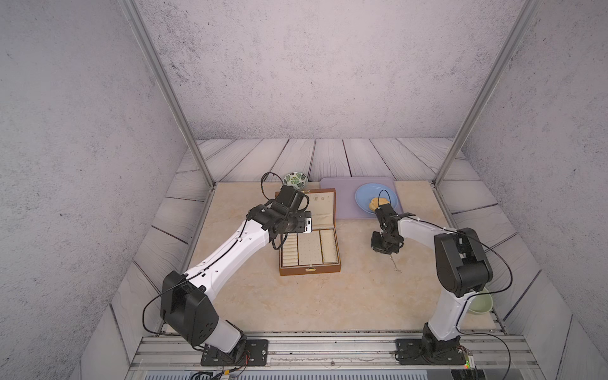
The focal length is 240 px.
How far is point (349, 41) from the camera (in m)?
0.799
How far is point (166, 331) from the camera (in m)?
0.806
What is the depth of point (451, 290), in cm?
52.3
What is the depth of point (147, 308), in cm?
42.7
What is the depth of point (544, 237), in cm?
69.9
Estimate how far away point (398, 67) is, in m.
0.856
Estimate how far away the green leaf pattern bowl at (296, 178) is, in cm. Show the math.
Endpoints: (285, 174), (306, 183)
True size: about 11.7 cm
Apparent size = sqrt((306 - 285)^2 + (183 - 174)^2) = 23 px
Depth = focal length * true size / apparent size = 240 * 11.7 / 23 = 122.1 cm
